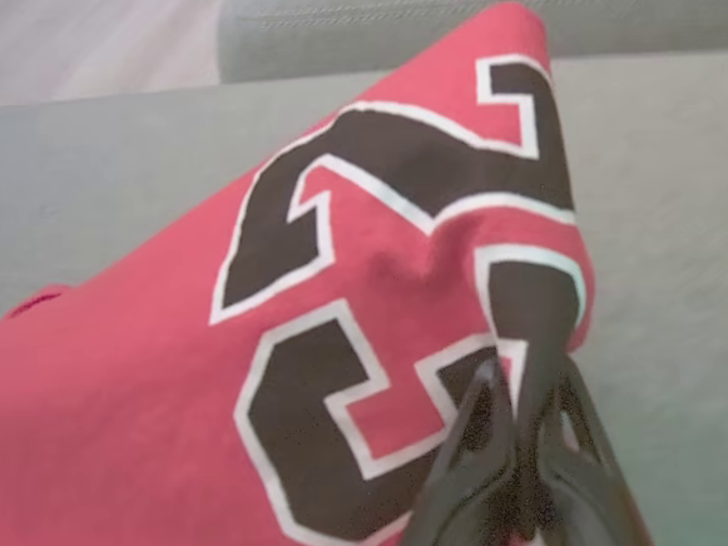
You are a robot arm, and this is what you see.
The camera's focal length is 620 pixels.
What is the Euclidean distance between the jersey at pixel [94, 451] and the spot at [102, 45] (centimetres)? 145.3
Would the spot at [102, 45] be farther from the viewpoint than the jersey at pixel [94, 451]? Yes
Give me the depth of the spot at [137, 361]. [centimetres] 12.9
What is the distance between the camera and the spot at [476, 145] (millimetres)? 103
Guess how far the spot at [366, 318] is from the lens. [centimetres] 10.4
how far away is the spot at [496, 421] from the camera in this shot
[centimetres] 8.3
